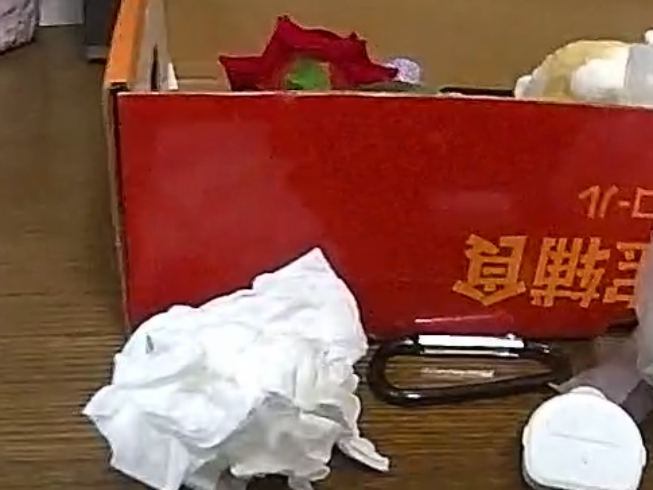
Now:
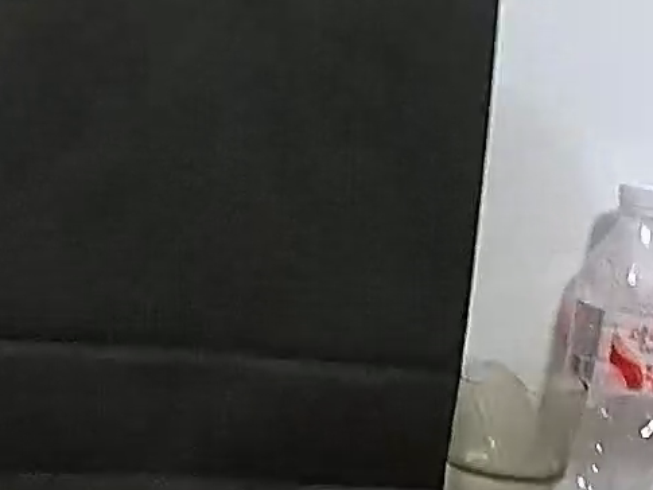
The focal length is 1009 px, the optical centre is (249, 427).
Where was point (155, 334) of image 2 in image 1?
out of view
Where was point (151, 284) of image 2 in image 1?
out of view
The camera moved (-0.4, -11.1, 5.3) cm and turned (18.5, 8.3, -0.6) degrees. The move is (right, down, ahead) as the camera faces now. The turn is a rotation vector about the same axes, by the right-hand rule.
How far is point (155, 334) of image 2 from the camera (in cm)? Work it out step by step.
In image 1: out of view, so can't triangulate
Estimated depth ≈ 46.7 cm
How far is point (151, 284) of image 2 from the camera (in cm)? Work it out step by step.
In image 1: out of view, so can't triangulate
Estimated depth ≈ 46.1 cm
